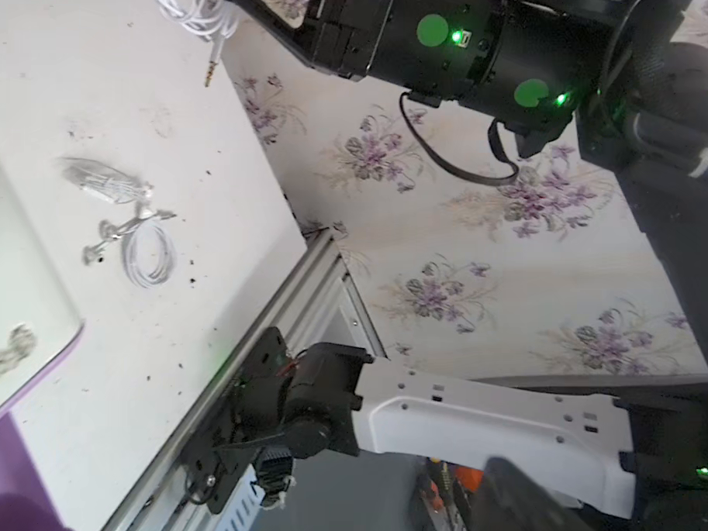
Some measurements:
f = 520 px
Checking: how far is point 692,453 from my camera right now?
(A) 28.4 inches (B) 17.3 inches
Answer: B
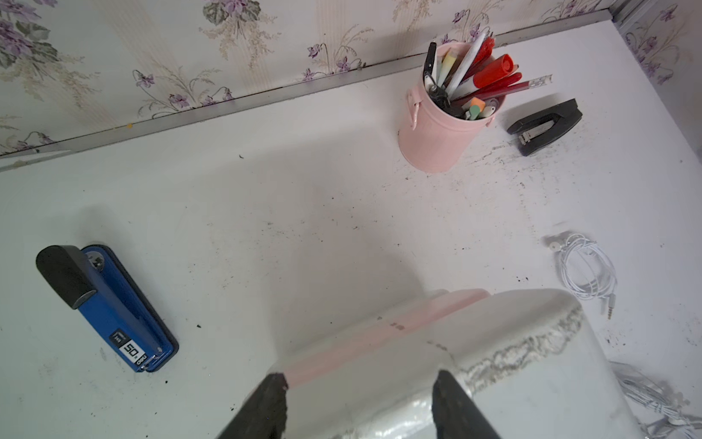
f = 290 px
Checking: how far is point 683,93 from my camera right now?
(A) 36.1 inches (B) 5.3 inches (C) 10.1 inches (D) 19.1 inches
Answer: D
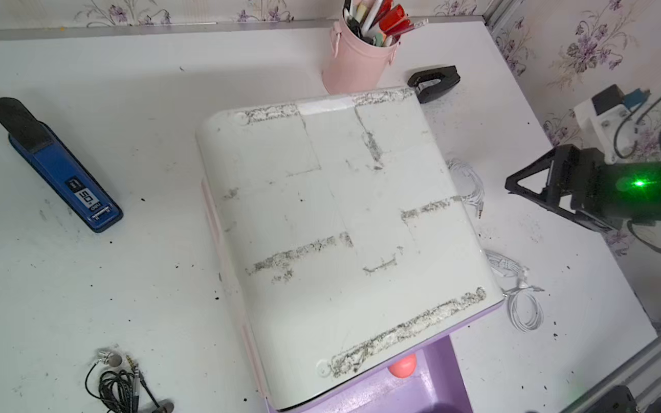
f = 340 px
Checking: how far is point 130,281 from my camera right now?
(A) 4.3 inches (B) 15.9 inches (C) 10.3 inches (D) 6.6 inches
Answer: B
